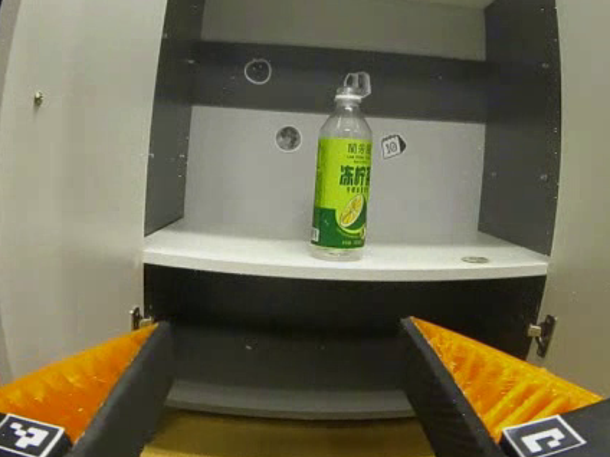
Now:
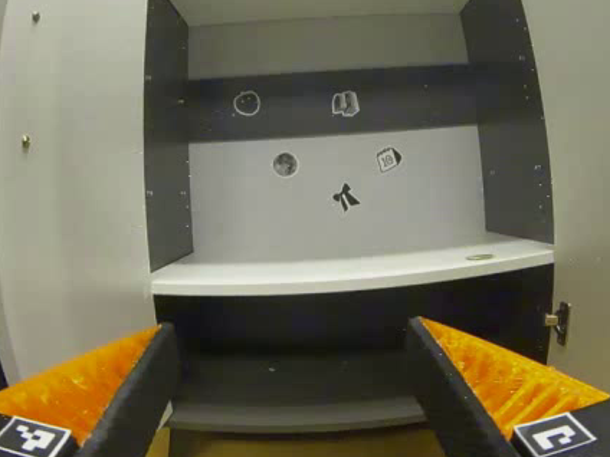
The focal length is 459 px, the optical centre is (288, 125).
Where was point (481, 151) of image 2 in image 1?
[485, 151]
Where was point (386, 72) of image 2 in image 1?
[403, 58]
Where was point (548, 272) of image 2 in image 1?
[539, 283]
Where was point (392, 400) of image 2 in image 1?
[375, 393]
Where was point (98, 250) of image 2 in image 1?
[95, 215]
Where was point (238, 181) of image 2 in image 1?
[238, 150]
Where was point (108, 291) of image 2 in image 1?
[100, 258]
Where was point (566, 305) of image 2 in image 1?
[551, 318]
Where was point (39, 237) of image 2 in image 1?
[39, 203]
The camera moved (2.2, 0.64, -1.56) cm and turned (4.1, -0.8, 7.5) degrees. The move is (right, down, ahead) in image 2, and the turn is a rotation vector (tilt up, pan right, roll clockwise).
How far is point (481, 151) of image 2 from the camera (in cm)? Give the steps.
Match in image 1: (485, 151)
Lens distortion: too large to triangulate
Depth ≈ 71.1 cm
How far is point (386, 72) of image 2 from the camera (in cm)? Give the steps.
Match in image 1: (403, 58)
Lens distortion: too large to triangulate
Depth ≈ 74.1 cm
